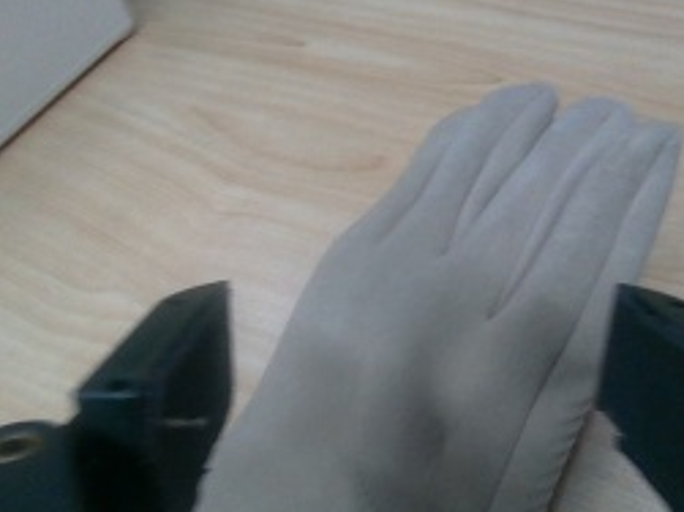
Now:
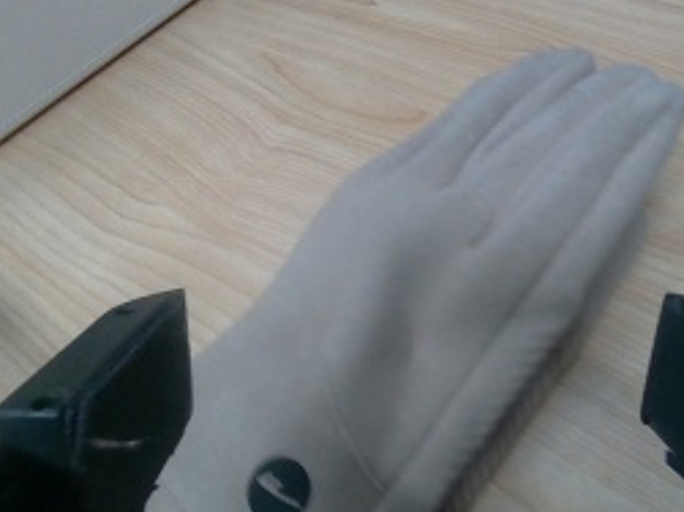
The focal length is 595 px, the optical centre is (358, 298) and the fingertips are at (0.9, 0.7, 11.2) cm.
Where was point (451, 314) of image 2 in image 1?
[481, 396]
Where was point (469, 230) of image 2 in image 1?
[483, 299]
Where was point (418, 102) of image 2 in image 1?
[373, 147]
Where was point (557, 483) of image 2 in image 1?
out of view
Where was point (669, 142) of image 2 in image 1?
[669, 183]
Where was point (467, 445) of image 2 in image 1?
out of view
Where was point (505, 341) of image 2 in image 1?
[541, 415]
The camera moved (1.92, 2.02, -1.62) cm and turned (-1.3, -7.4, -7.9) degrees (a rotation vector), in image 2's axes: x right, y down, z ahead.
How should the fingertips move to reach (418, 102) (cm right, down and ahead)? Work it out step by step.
Same point in image 1: (373, 147)
Lens distortion: small
Without the rotation = (373, 147) rotated by (1.3, 7.4, 7.9) degrees = (473, 139)
Shift in x = 473 − 418 = 55 px
Pixels from centre = 473 − 358 = 115 px
Depth = (focal length × move right − pixels from centre × move ahead) ÷ shift = (595 × 1.92 − 115 × (-1.62)) ÷ 55 = (1142.4 − (-186.3)) ÷ 55 = 1328.7 ÷ 55 = 24.2 cm
Right of the camera = (x − centre x) × depth ÷ focal length = (418 − 358) × 24.2 ÷ 595 = 2.4 cm
Down from the camera = (y − centre y) × depth ÷ focal length = (102 − 298) × 24.2 ÷ 595 = -8.0 cm
Offset = (right, down, depth) − fingertips = (2.4, -8.0, 24.2) − (0.9, 0.7, 11.2) = (1.5, -8.7, 13.0) cm
Between the fingers? no
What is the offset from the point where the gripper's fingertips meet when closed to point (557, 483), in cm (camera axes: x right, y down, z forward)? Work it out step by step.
Same point in image 1: out of view, so can't triangulate
Depth by eye ≈ 15.5 cm
Right of the camera = (x − centre x) × depth ÷ focal length = (557 − 358) × 15.5 ÷ 595 = 5.2 cm
Down from the camera = (y − centre y) × depth ÷ focal length = (483 − 298) × 15.5 ÷ 595 = 4.8 cm
Offset = (right, down, depth) − fingertips = (5.2, 4.8, 15.5) − (0.9, 0.7, 11.2) = (4.3, 4.1, 4.3) cm
Between the fingers? no
